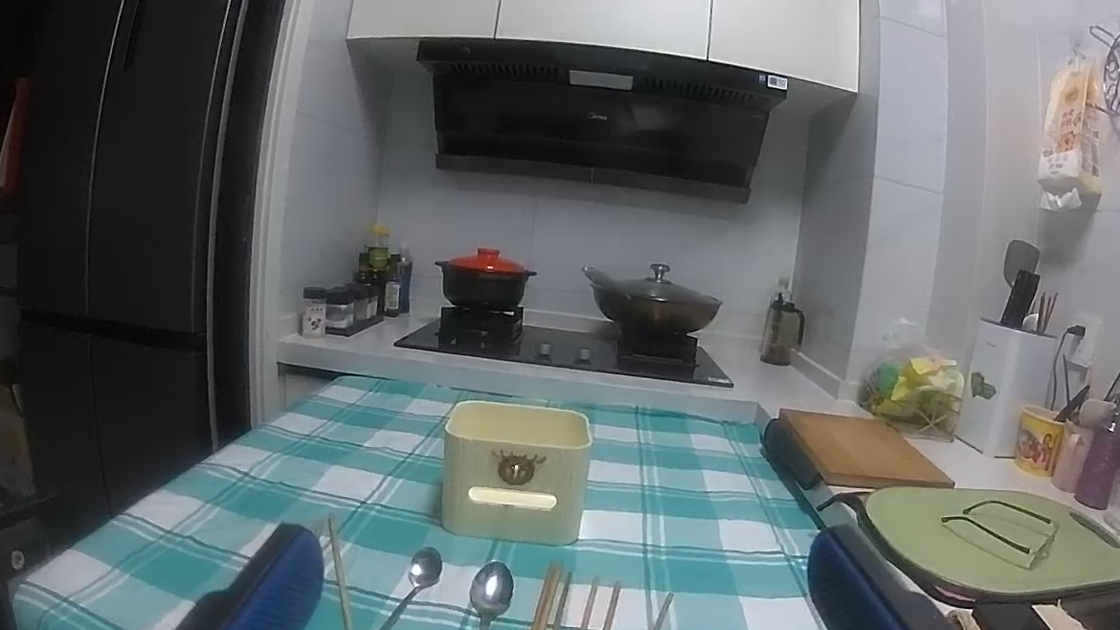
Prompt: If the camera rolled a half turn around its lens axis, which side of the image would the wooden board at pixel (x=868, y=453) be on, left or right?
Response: left

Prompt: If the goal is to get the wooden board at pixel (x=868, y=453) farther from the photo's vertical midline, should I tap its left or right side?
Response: left

